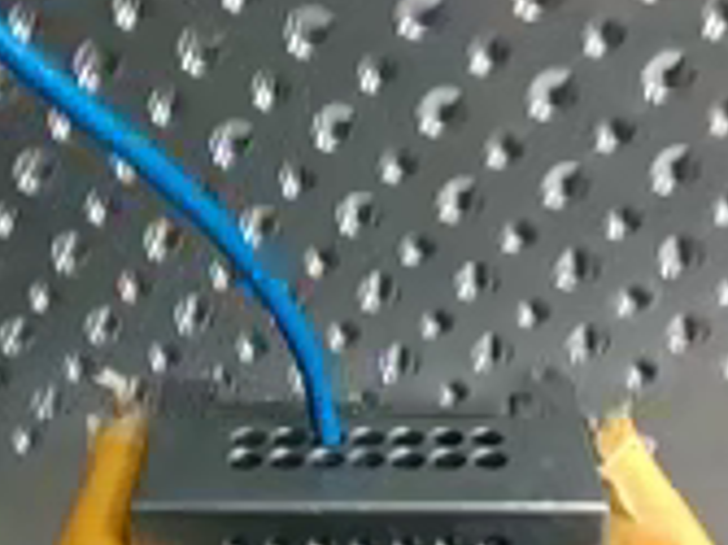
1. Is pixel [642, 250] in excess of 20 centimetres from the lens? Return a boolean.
True
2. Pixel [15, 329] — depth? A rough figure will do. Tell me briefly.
It's about 29 centimetres away.
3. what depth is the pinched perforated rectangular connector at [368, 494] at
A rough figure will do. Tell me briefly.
Roughly 12 centimetres from the viewpoint.
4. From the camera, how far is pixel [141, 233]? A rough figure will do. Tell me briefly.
Approximately 26 centimetres.
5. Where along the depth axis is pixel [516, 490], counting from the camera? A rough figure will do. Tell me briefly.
Estimated at 12 centimetres.
